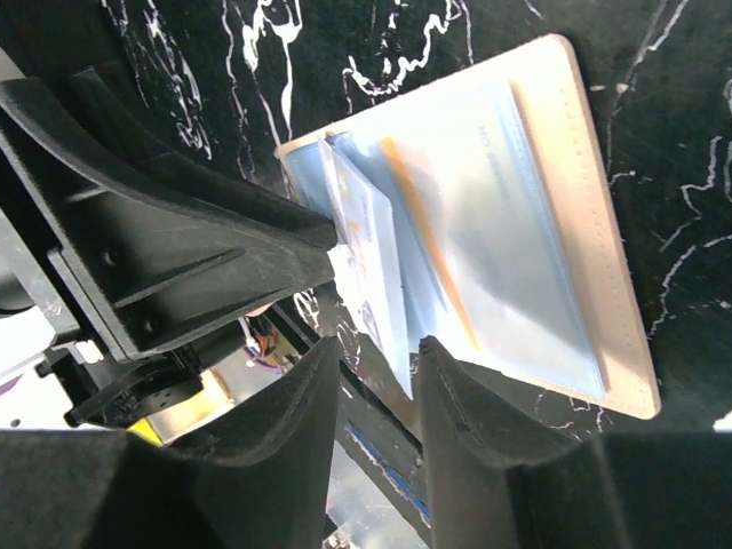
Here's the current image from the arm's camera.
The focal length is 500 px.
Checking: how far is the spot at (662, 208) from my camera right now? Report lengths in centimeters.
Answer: roughly 10.7cm
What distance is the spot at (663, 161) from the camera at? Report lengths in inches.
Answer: roughly 4.0in
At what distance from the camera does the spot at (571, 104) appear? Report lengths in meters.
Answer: roughly 0.108m
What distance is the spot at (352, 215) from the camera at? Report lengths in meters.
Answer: roughly 0.193m
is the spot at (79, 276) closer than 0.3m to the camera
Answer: yes
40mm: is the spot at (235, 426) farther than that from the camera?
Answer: yes
